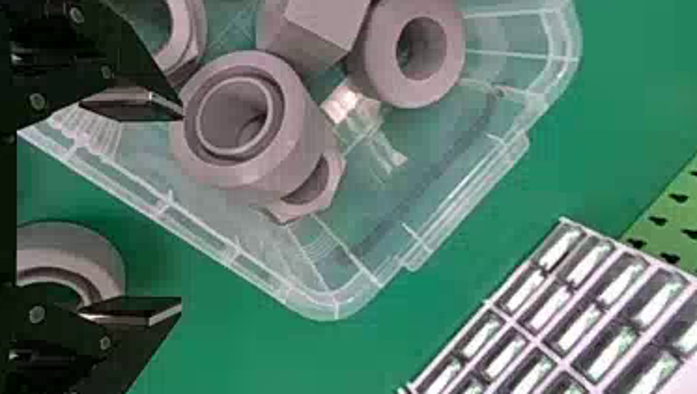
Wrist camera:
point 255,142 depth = 10.3 inches
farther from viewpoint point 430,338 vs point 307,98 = point 430,338
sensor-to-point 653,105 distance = 22.5 inches
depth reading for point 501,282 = 22.4 inches
